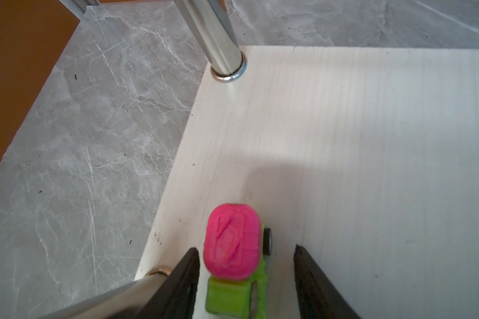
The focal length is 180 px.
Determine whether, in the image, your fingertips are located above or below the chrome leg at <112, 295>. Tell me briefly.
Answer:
In the image, the fingertips are above the chrome leg at <112, 295>.
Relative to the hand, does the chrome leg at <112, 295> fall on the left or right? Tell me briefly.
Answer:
My answer: left.
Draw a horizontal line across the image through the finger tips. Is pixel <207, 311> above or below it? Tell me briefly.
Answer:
Pixel <207, 311> appears below the finger tips in the image.
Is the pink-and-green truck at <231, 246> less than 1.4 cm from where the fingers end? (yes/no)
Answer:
no
